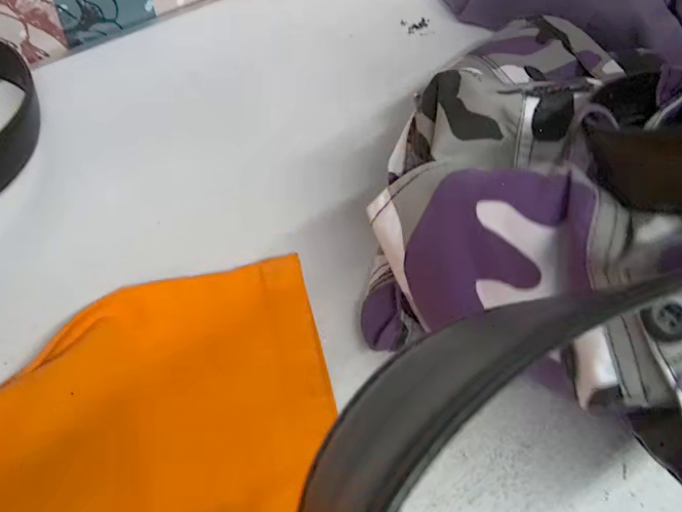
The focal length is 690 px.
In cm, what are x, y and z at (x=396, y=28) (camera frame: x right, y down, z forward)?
(5.0, -19.7, 61.7)

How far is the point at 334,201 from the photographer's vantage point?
1.595 ft

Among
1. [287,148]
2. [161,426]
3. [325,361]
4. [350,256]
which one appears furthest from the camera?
[287,148]

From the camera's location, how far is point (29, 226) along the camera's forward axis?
1.532 feet

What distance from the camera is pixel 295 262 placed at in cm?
43.1

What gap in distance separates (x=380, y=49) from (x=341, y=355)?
292mm

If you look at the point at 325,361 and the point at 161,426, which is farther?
the point at 325,361

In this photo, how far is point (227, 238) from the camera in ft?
1.521

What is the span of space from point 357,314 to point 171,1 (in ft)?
1.297

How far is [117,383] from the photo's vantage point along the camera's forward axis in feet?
1.243

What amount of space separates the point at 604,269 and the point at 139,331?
0.260 metres

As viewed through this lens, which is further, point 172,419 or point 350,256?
point 350,256

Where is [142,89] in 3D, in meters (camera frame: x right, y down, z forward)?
(-0.164, -0.130, 0.556)

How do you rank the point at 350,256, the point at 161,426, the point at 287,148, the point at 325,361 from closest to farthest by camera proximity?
1. the point at 161,426
2. the point at 325,361
3. the point at 350,256
4. the point at 287,148

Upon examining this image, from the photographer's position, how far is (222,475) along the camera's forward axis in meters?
0.361

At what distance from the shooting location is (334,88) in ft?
1.837

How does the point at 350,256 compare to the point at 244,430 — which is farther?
the point at 350,256

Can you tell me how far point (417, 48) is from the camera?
597 mm

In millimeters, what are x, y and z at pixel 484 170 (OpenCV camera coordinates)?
(62, -36, 298)

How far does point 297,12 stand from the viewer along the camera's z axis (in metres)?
0.631

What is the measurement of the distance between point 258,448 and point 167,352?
0.076 meters

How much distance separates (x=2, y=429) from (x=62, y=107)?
0.285m

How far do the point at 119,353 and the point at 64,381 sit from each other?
3.4cm
